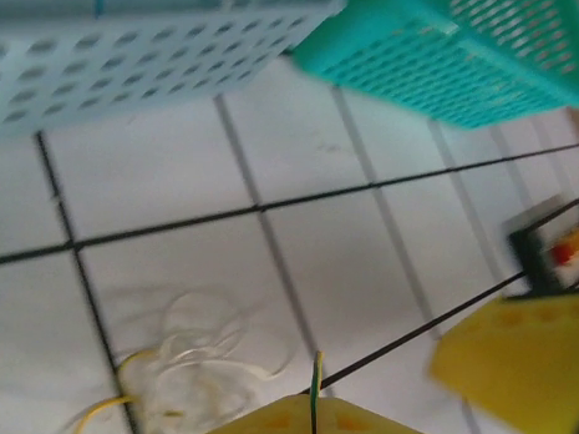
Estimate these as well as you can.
I'd like to know the distance between the spot at pixel (355, 132) and the spot at pixel (181, 392). [millimetres] No need to be exact. Format: JSON
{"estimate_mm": 211}
Which of these is closer to the viewer: the spot at pixel (181, 392) or the spot at pixel (355, 132)? Format: JSON
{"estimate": "spot at pixel (181, 392)"}
How much is the distance from the spot at pixel (416, 332) to the spot at pixel (62, 309) (millimetres)? No need to be exact. Format: JSON
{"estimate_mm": 209}
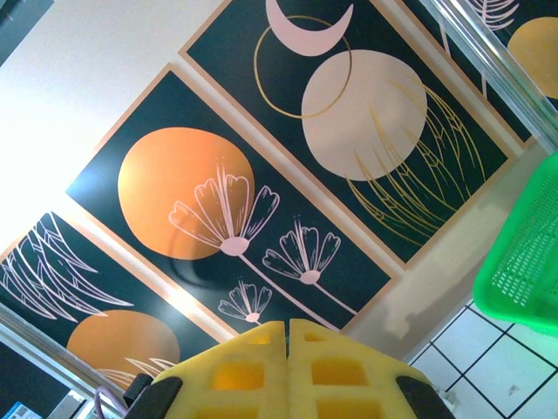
I'd like to know the distance between the spot at pixel (241, 310) and the spot at pixel (510, 33). [millimetres] No need to be exact. Format: JSON
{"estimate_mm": 729}
How much is the distance from the spot at pixel (261, 39) to the spot at pixel (101, 337) (millimetres)? No need to be exact. Format: JSON
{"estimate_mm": 675}
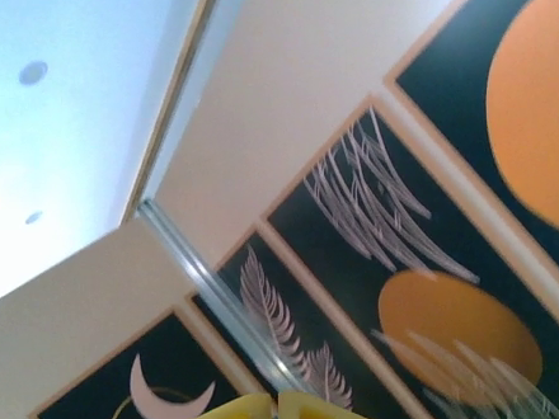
I'd like to know the distance between the spot at pixel (242, 266) and the spot at pixel (465, 178). [millimetres] No need to be exact. Format: JSON
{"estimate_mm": 505}
How much is the distance from the spot at pixel (332, 330) to the spot at pixel (219, 0) (millimetres)? No need to be exact. Format: JSON
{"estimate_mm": 2292}
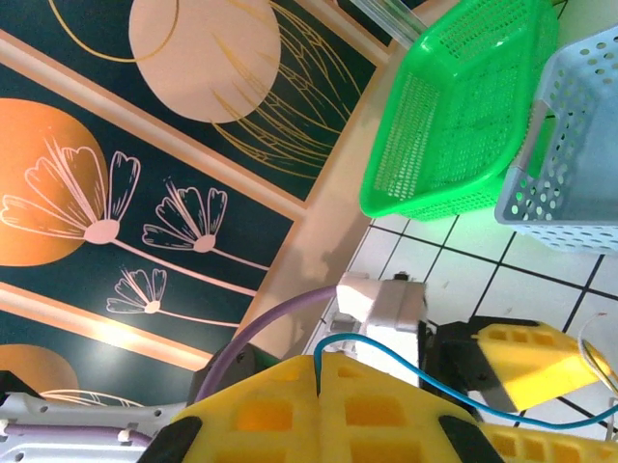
I'd like to know the distance between the spot at pixel (455, 305) and the spot at pixel (404, 23). [millimetres] No need to be exact. Format: JSON
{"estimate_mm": 564}
How much is the distance from the spot at pixel (280, 295) to the spot at pixel (322, 194) (millimetres)? No need to be exact. Format: JSON
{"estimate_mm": 221}
